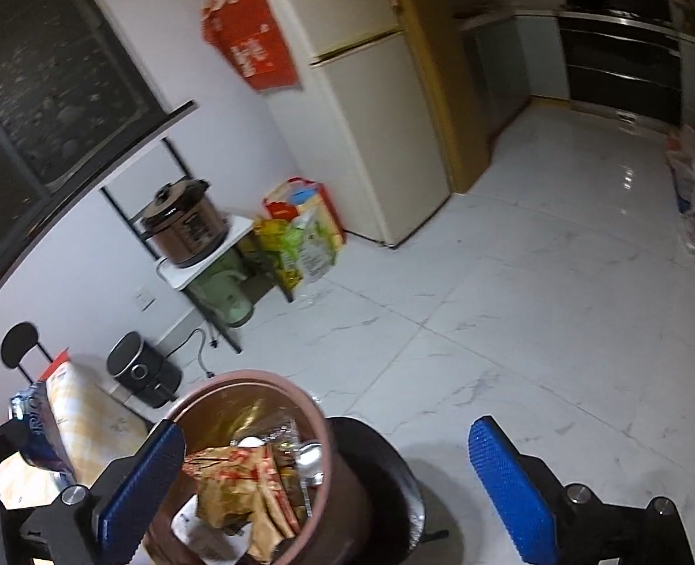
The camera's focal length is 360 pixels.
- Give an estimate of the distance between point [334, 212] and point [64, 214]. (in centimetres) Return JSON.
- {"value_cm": 122.9}
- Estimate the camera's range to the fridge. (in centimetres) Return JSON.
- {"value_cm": 121.0}
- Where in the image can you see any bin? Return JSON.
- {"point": [326, 437]}
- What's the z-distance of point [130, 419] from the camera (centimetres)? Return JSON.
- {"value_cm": 56.3}
